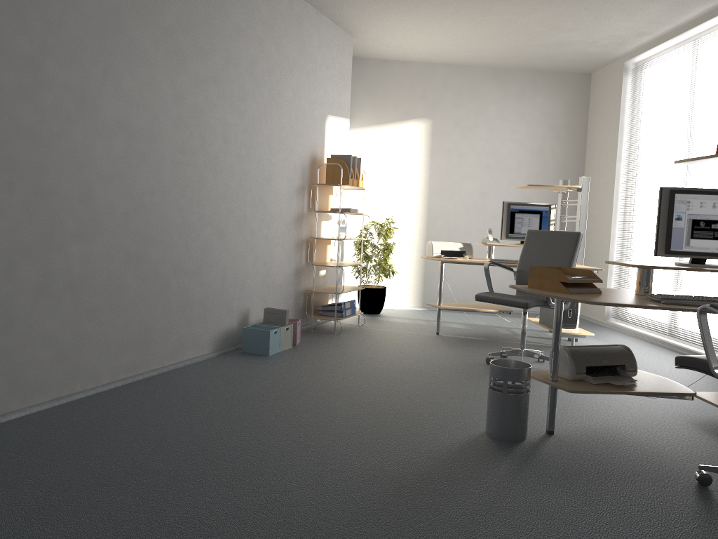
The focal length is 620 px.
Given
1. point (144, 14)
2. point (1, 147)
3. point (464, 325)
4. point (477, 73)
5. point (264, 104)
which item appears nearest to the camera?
point (1, 147)

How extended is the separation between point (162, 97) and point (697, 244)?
3.26 metres

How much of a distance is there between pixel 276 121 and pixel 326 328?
2.02m

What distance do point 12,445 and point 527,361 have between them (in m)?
3.62

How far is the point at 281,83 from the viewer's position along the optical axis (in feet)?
17.4

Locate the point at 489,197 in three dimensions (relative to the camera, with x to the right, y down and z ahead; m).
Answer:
(1.61, -0.89, 7.67)

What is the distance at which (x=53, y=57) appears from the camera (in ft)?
10.4

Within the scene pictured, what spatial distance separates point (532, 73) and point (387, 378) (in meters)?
5.00

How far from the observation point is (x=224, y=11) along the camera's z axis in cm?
447

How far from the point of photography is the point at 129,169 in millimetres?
3714

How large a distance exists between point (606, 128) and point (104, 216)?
19.0 ft

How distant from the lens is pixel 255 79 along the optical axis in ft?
16.1

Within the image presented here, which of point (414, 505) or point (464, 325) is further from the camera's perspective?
point (464, 325)

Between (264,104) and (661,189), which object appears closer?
(661,189)

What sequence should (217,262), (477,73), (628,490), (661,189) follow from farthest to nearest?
(477,73)
(217,262)
(661,189)
(628,490)

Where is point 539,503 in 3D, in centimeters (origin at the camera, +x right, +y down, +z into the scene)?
(69, 90, 239)

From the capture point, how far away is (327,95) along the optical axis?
613 centimetres

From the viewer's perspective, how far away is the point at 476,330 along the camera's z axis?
20.8 feet

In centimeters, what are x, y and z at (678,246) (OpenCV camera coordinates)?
(172, -12, 335)

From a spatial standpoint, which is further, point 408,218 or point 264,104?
point 408,218

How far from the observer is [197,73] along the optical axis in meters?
4.24

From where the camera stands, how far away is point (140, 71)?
374 centimetres

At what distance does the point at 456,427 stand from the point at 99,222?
2278 millimetres
